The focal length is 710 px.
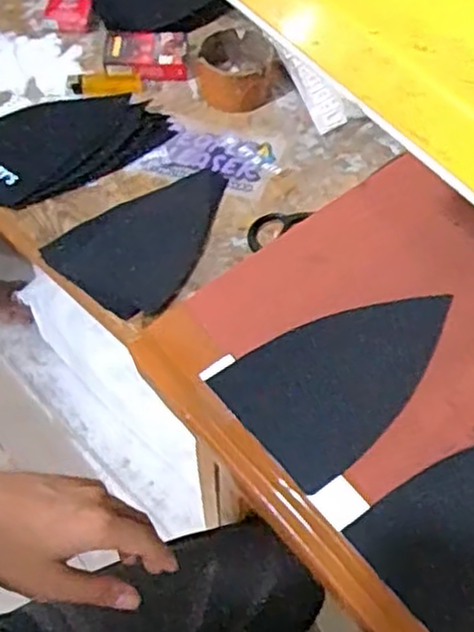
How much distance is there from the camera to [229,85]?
83.9 cm

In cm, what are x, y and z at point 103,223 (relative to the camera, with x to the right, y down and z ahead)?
(-13.3, -9.3, 73.3)

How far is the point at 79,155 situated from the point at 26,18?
26.5cm

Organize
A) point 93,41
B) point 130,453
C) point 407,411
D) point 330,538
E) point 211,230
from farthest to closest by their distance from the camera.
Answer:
point 130,453, point 93,41, point 211,230, point 407,411, point 330,538

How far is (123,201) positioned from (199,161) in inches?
3.76

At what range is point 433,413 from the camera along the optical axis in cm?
44.1

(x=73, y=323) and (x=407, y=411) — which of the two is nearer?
(x=407, y=411)

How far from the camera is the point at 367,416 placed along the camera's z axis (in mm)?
443

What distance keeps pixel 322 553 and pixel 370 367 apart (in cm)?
12.7

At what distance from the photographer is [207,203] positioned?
75.0cm

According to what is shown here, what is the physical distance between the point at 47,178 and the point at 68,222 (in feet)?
0.197

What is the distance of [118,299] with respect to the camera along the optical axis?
2.227ft

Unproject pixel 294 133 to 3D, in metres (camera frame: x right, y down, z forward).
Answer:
(0.065, -0.203, 0.794)

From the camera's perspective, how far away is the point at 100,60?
2.843ft

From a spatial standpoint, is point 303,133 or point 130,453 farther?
point 130,453

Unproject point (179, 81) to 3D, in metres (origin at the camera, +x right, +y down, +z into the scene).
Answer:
(-0.066, -0.272, 0.848)

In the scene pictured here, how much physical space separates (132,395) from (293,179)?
26.50 inches

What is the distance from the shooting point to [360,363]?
46.5 centimetres

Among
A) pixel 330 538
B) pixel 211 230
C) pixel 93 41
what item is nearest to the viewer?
pixel 330 538

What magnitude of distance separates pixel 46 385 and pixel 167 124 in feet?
2.551

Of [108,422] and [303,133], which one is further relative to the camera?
[108,422]

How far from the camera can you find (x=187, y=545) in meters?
0.715

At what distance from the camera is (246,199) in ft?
2.464
